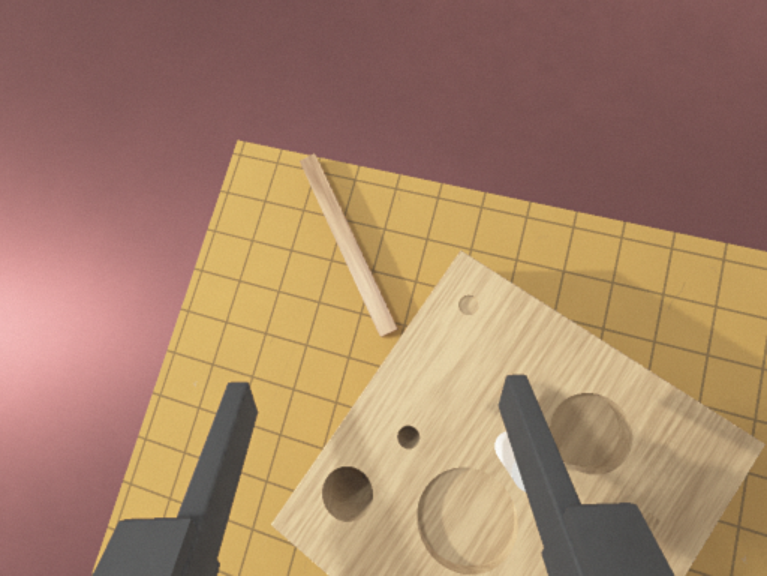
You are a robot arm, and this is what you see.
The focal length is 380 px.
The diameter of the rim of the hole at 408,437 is 12 mm.
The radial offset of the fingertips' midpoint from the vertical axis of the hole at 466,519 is 77 mm.
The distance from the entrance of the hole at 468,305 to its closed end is 3 mm.
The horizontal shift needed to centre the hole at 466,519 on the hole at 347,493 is 61 mm.
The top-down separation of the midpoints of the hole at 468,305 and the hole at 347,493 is 117 mm.
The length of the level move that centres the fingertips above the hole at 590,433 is 101 mm.
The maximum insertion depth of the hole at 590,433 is 13 mm.
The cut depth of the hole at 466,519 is 8 mm.
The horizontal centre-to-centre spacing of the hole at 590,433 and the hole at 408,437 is 90 mm.
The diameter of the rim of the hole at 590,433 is 39 mm.
